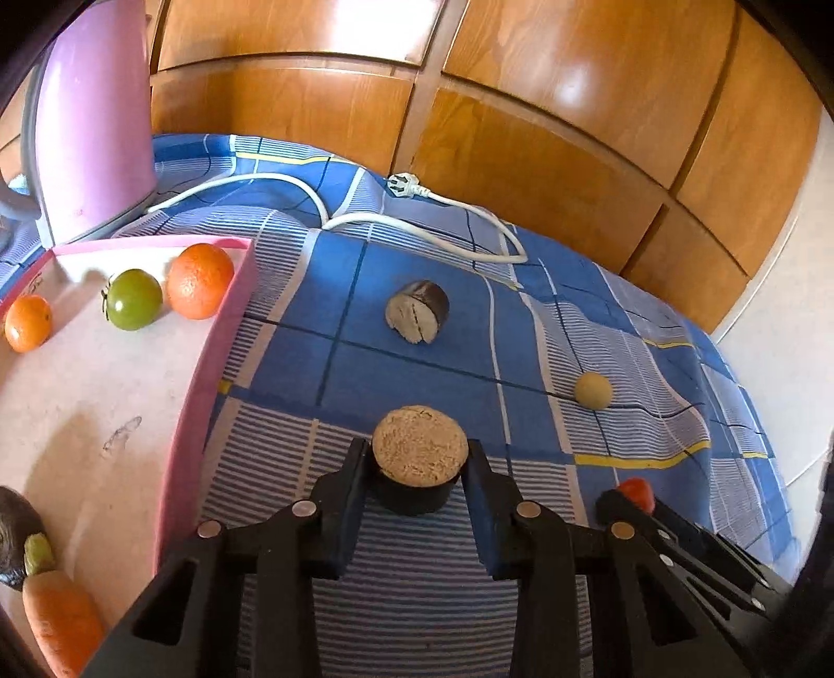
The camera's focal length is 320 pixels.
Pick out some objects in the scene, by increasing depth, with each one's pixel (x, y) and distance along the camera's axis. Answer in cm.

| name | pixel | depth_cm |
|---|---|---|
| dark cut cylindrical piece | [420, 452] | 10.5 |
| orange round fruit | [197, 281] | 12.0 |
| dark purple eggplant | [418, 311] | 17.0 |
| small beige ball | [593, 390] | 18.4 |
| blue plaid tablecloth | [575, 382] | 20.5 |
| white power cord | [405, 185] | 33.4 |

